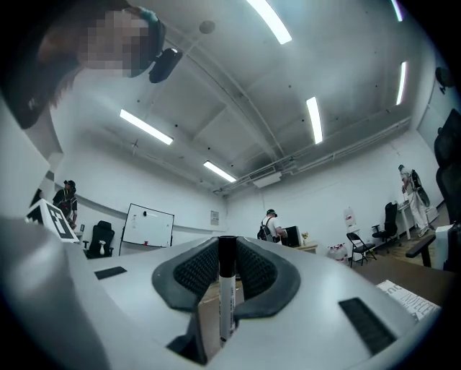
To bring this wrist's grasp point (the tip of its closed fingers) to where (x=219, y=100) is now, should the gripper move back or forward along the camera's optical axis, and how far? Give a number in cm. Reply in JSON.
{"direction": "forward", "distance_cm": 188.3}

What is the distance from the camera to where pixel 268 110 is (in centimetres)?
227.0

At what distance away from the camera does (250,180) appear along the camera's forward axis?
155.61 inches

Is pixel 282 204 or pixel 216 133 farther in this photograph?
pixel 282 204

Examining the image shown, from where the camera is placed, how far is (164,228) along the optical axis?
252.5cm

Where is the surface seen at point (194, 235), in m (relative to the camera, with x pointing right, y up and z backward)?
(-1.129, -1.712, -3.299)

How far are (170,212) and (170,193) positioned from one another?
23.38 inches

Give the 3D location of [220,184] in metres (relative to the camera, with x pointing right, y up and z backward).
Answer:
(-0.327, -0.066, -4.596)

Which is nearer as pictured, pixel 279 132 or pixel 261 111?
pixel 261 111

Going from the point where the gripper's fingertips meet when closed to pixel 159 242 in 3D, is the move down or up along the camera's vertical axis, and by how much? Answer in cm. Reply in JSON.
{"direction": "down", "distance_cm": 143.7}

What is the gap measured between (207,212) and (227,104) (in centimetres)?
353.4

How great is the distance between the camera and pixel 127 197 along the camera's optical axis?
217.5 centimetres

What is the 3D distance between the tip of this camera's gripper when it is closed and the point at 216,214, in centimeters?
443.4

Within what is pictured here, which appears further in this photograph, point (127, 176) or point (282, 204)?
point (282, 204)

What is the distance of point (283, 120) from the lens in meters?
2.456

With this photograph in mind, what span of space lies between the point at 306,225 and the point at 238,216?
2549mm

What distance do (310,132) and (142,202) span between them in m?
5.208

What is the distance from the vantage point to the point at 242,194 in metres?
4.623

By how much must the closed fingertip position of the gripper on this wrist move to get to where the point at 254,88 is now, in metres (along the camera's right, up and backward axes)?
(0.559, 2.042, -1.735)

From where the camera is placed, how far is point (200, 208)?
3.850 metres

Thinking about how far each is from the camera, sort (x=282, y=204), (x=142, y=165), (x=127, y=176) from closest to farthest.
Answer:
1. (x=127, y=176)
2. (x=142, y=165)
3. (x=282, y=204)

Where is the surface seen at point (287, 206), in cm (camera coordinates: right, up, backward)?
(189.0, -74.0, -318.4)

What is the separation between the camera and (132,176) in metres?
2.417

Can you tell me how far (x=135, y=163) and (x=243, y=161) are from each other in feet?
11.215

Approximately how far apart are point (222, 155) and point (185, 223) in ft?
8.105

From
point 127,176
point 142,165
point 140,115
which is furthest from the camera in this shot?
point 142,165

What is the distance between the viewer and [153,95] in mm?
1645
